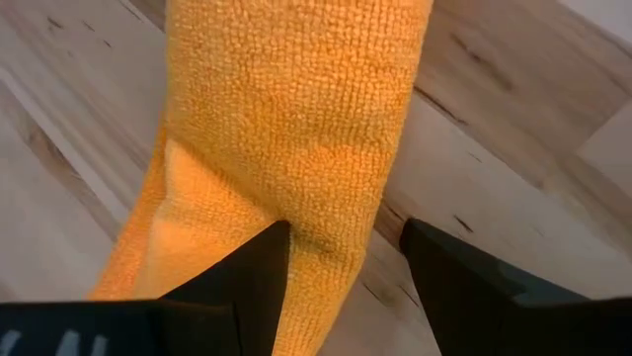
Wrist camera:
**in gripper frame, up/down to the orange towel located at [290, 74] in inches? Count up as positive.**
2.0

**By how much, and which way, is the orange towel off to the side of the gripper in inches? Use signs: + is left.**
0.7

